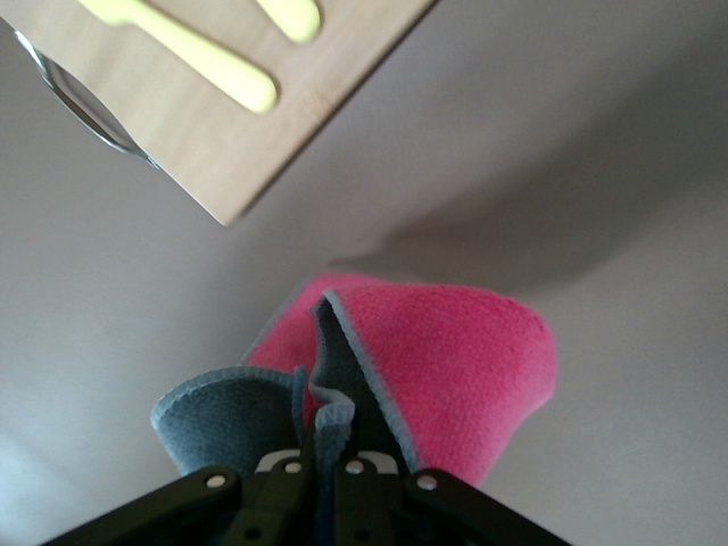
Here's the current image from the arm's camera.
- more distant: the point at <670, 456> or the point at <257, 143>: The point at <670, 456>
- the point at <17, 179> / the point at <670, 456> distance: 54.0 cm
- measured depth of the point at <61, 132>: 31.4 cm
